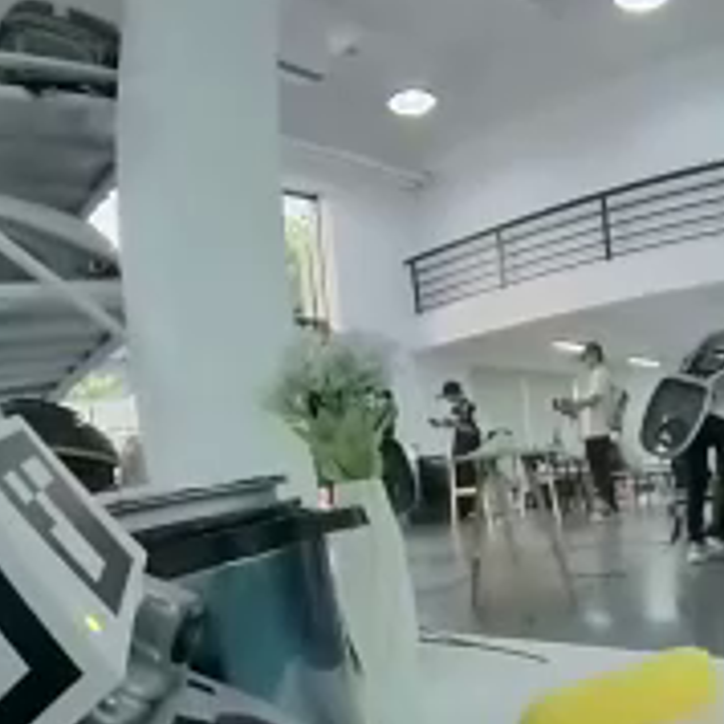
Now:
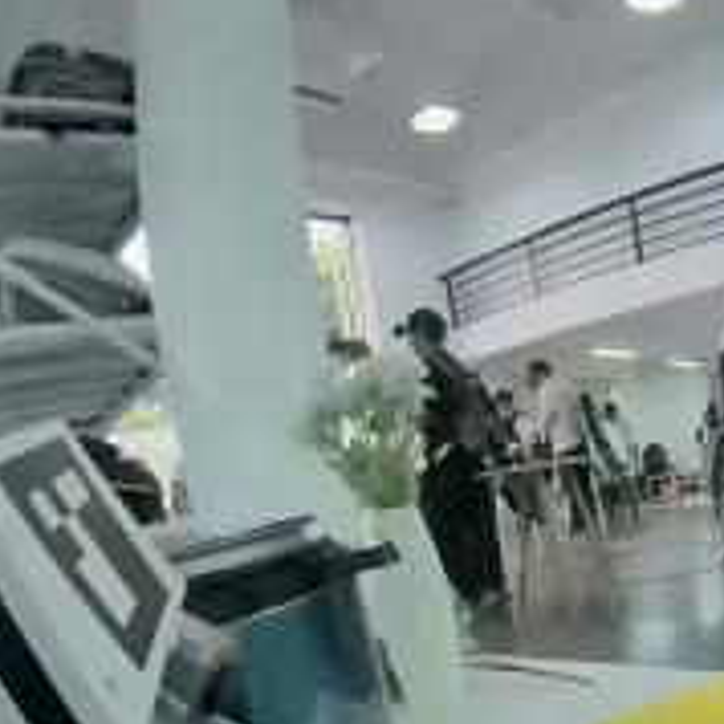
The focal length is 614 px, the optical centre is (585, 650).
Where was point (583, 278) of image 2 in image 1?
[550, 271]
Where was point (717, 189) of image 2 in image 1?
[689, 191]
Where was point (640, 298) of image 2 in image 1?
[606, 295]
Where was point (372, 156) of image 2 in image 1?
[346, 136]
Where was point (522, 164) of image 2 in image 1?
[496, 153]
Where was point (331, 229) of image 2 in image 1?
[301, 207]
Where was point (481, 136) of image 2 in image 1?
[457, 122]
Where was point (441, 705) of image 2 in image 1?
[398, 675]
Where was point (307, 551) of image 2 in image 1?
[277, 509]
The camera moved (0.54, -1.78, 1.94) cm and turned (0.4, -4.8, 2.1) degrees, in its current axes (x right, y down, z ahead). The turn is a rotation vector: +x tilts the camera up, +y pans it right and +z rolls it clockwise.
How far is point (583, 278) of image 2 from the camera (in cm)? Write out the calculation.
Same point in image 1: (550, 271)
Lens distortion: too large to triangulate
Depth: about 643.9 cm
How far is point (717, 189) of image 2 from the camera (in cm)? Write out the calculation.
Same point in image 1: (689, 191)
Lens distortion: too large to triangulate
Depth: about 546.1 cm
